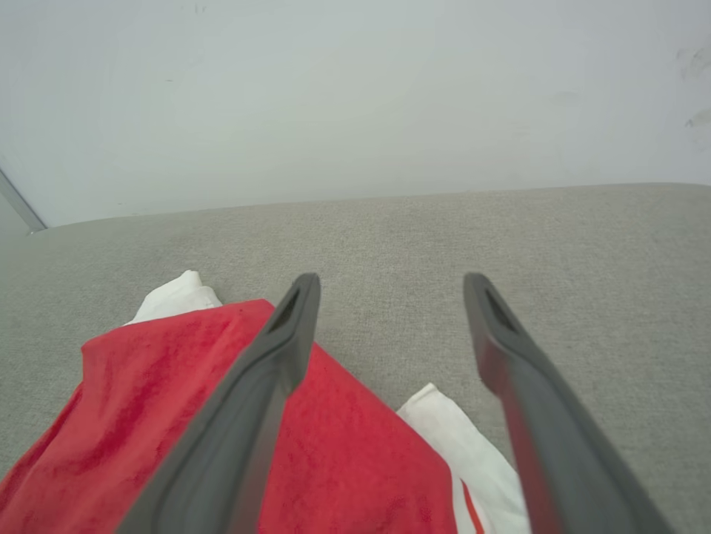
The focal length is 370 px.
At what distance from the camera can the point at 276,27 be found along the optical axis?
546mm

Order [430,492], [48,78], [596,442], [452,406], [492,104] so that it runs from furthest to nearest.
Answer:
[48,78] → [492,104] → [452,406] → [430,492] → [596,442]

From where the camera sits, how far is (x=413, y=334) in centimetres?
27.6

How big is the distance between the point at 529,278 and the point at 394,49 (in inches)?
16.26

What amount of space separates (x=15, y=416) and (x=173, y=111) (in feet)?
1.809

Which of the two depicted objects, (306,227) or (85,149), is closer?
(306,227)

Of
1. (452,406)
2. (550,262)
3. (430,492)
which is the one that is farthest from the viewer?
(550,262)

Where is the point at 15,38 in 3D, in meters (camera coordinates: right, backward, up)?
(-0.611, -0.650, 0.408)

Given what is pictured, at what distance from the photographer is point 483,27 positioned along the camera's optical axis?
1.582 feet

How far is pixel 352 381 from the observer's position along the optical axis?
211 millimetres

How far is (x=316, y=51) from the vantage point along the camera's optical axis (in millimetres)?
553

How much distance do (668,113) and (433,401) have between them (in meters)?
0.584

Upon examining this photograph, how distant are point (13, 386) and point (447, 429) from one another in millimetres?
368

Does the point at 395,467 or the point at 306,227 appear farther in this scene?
the point at 306,227

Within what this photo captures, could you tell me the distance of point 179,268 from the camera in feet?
1.368

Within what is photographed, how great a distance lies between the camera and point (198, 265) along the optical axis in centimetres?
41.2

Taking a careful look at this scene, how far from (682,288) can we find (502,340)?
0.971 feet

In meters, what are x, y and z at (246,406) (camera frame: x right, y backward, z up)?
(-0.020, -0.069, -0.026)

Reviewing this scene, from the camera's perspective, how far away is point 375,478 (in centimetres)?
17.1

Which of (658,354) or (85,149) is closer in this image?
(658,354)

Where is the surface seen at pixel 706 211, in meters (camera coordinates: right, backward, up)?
(0.372, -0.340, 0.059)

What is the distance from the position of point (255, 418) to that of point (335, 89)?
60.1 centimetres

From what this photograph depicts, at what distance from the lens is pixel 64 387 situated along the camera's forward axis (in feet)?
1.014
